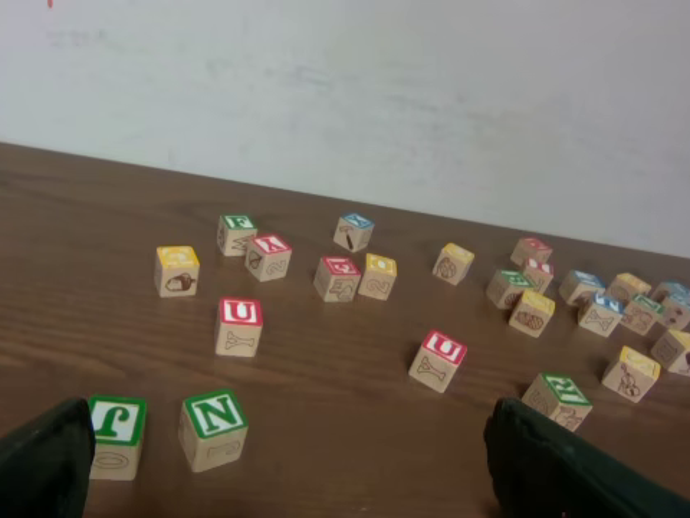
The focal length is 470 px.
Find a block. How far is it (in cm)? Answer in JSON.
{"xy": [214, 423], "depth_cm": 25.5}
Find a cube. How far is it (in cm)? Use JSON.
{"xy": [552, 396], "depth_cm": 33.8}
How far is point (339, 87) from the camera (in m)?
0.563
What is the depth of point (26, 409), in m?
0.272
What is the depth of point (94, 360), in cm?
31.3
